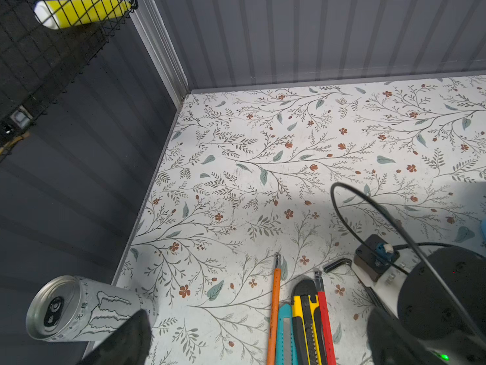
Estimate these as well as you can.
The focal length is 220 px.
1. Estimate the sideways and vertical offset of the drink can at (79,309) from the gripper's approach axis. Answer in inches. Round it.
Move 7 inches left and 4 inches down.
